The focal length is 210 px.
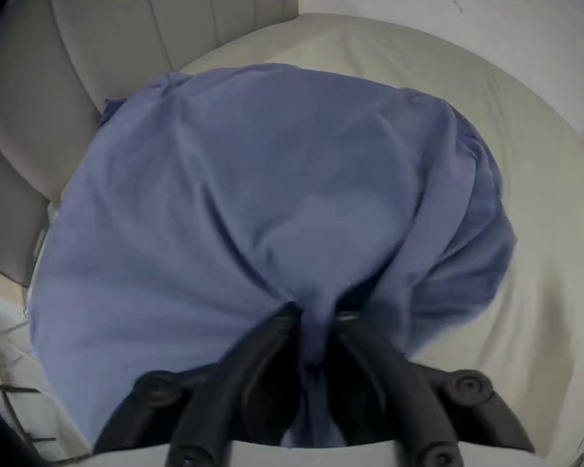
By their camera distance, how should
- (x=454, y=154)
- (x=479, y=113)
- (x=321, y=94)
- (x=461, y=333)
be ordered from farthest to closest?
(x=479, y=113) → (x=321, y=94) → (x=454, y=154) → (x=461, y=333)

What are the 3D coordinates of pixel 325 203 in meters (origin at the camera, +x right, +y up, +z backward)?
(0.019, 0.017, -0.118)

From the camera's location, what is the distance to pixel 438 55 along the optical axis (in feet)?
0.901

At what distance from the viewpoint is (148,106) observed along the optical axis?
0.190 metres

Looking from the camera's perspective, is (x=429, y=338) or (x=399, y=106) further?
(x=399, y=106)

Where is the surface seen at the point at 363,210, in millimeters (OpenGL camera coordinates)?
(40, 13, -114)

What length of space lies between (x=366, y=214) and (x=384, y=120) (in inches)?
3.33

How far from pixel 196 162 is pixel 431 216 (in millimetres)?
173

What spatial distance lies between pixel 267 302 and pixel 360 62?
13.22 inches

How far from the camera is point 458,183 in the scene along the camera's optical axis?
117 millimetres

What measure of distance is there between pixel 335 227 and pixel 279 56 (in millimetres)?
321

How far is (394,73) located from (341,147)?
0.702ft

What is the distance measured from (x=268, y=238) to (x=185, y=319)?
77 millimetres

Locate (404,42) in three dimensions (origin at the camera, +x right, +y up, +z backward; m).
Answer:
(0.252, 0.444, -0.298)

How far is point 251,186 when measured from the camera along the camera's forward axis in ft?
0.447

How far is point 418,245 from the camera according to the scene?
0.106 meters

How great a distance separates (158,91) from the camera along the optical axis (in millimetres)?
210

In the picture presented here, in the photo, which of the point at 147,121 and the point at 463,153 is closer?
the point at 463,153

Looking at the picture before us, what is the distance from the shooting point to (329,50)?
259 millimetres

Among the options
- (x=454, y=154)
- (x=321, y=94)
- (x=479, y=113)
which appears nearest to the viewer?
(x=454, y=154)

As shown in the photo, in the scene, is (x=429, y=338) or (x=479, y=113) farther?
(x=479, y=113)

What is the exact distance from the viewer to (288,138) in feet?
0.483

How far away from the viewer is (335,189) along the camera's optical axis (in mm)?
122
